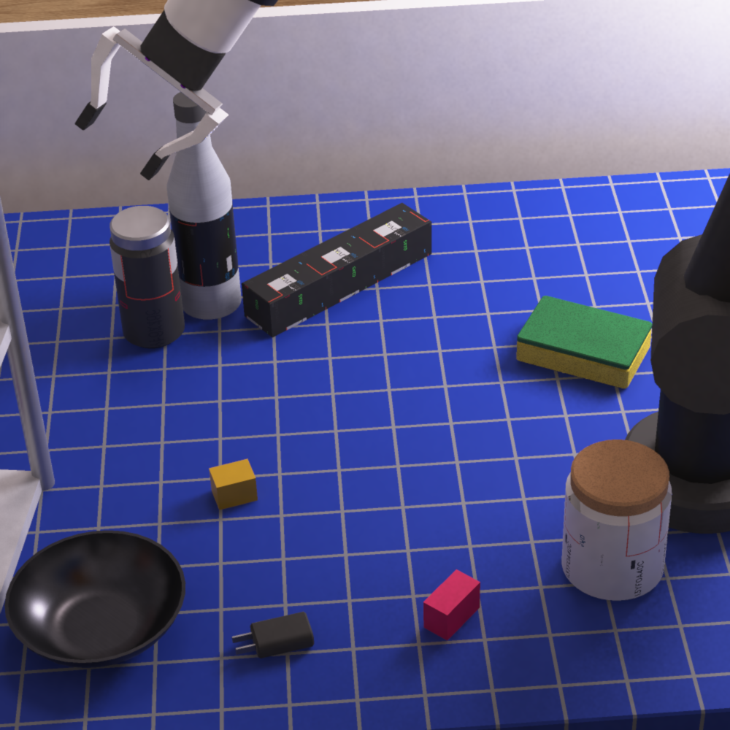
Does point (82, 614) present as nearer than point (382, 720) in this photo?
No

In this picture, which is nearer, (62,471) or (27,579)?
(27,579)

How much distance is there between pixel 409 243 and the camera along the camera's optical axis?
1.807 m

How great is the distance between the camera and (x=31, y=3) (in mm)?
3764

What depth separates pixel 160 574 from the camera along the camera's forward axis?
4.839 feet

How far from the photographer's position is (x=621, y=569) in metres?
1.435

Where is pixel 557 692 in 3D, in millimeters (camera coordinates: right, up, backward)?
(148, -252, -1394)

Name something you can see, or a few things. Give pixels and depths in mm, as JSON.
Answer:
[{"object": "jar", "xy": [616, 520], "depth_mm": 1405}]

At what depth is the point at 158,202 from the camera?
6.574ft

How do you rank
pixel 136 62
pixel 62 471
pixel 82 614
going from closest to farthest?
pixel 82 614
pixel 62 471
pixel 136 62

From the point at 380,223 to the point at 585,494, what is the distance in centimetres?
49.8

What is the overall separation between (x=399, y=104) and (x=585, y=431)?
19.38 inches

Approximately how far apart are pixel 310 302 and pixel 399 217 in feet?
0.462

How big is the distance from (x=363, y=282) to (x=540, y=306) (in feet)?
0.604

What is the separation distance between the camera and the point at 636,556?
4.687ft

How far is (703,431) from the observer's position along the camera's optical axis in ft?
4.860

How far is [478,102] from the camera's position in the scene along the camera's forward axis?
194.9 centimetres

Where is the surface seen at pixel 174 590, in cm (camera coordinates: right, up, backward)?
(-15.3, -18.1, -145.5)
